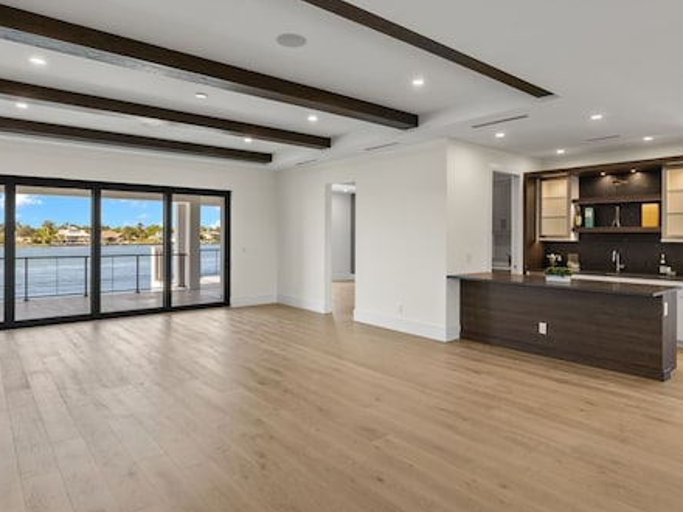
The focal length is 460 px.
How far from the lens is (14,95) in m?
4.44

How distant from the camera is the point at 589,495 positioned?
2449 mm

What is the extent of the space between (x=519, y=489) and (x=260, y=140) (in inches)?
210

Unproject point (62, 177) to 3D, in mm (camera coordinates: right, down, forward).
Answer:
(-4323, -1230, 7266)

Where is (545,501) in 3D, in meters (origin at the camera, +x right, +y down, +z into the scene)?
(1.07, 1.28, 2.41)

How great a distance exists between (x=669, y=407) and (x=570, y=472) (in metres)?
1.68

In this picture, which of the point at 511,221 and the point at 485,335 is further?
the point at 511,221

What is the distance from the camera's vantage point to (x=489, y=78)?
4.05m

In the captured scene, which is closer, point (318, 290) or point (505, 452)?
point (505, 452)

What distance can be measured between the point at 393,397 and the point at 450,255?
263 cm

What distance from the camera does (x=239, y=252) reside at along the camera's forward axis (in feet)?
30.0

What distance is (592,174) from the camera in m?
6.85

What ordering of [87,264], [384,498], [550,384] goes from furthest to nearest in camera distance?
[87,264]
[550,384]
[384,498]

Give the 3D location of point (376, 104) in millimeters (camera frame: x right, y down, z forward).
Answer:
(404, -1714, 5116)

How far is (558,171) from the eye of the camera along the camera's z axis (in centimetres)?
689

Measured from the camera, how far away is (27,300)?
8972 millimetres

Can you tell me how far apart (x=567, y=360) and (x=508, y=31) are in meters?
3.72

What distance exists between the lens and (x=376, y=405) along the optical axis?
3802 mm

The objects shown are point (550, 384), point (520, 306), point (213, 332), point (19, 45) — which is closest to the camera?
point (19, 45)

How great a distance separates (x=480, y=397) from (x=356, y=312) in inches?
146

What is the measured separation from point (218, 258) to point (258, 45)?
6.49m

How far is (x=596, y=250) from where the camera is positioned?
22.9 feet

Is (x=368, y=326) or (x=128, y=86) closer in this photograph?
(x=128, y=86)
